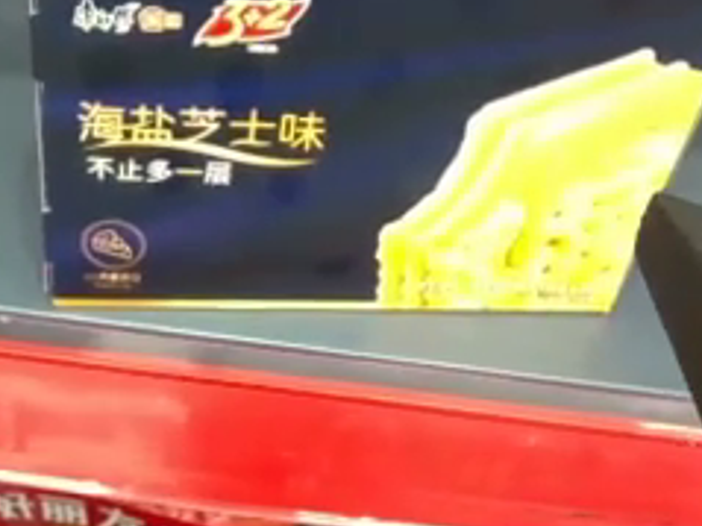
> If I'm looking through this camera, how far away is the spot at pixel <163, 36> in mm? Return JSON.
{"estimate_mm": 197}
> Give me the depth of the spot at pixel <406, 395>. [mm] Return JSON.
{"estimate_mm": 241}
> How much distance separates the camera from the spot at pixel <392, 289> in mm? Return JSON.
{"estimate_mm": 251}
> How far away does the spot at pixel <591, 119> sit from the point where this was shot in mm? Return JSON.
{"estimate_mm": 225}
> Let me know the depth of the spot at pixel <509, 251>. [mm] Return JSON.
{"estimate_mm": 248}
